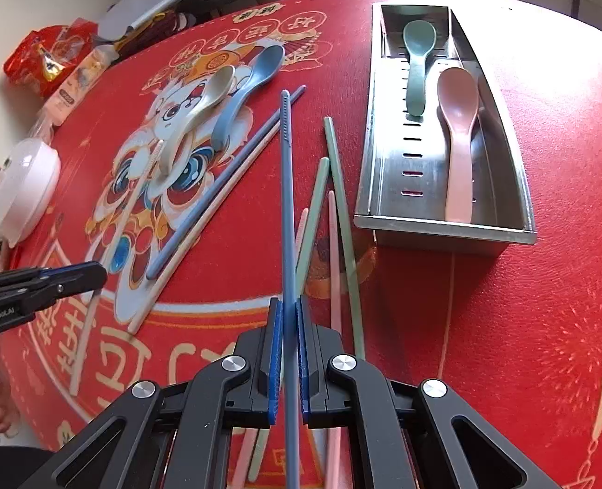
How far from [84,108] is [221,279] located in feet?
2.226

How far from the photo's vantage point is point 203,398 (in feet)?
0.207

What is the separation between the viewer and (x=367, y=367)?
7.6cm

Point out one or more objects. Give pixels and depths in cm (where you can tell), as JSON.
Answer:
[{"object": "steel tray", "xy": [386, 154]}, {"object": "green spoon", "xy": [416, 66], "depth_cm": 19.8}, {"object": "pink spoon", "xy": [457, 135], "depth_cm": 16.3}, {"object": "blue chopstick", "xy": [287, 190]}, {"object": "white lidded bowl", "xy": [23, 190]}]

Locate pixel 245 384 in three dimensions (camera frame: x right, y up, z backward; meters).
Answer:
(-0.015, -0.040, -0.074)

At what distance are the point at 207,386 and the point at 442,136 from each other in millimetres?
215

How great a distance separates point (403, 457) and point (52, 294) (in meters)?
0.202

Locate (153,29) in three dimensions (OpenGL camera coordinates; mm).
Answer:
(-434, 644, -594)

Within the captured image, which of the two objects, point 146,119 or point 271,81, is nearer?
point 271,81

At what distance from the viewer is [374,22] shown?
21.0 centimetres

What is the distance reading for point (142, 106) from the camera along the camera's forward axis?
0.359 metres

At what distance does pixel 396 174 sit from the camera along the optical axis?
0.186m

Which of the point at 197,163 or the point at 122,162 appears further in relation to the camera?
the point at 122,162

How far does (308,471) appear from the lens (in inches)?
5.08

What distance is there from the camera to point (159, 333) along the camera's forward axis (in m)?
0.193

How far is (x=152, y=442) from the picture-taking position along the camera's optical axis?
5.3 cm

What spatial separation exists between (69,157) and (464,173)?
61.2cm

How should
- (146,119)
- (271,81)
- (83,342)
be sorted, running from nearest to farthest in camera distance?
(83,342), (271,81), (146,119)
